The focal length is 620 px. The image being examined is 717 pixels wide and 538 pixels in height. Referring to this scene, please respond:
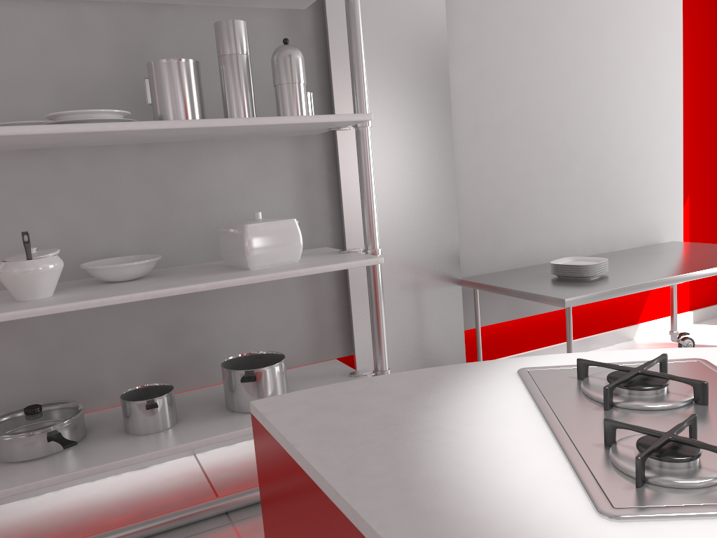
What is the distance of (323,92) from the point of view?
2.70 m

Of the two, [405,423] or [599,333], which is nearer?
[405,423]

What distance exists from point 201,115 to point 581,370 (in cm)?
156

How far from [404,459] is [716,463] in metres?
0.34

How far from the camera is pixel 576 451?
2.37ft

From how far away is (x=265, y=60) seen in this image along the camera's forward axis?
2.57m

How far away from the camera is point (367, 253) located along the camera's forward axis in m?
2.50

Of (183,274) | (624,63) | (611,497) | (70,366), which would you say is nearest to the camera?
(611,497)

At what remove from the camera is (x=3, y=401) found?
228cm

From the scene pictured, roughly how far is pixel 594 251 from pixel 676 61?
1.25 m

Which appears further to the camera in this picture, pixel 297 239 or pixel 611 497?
pixel 297 239

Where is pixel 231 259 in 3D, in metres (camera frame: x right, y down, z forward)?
(-0.47, -0.03, 2.27)

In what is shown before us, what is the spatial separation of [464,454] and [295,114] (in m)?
1.60

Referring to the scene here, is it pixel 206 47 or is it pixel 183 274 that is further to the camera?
pixel 206 47

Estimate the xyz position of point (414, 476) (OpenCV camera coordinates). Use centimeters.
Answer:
(6, 24, 70)

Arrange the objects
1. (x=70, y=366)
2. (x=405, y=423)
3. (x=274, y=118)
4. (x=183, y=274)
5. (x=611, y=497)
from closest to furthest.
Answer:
1. (x=611, y=497)
2. (x=405, y=423)
3. (x=274, y=118)
4. (x=183, y=274)
5. (x=70, y=366)

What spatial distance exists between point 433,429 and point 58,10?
216 centimetres

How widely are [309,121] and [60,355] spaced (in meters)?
1.29

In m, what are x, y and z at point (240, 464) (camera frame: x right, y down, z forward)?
(-0.52, 0.87, 2.76)

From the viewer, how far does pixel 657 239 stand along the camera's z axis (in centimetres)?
371

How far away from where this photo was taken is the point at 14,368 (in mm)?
2282

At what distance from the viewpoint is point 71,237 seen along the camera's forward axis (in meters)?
2.32

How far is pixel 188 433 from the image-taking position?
2088mm
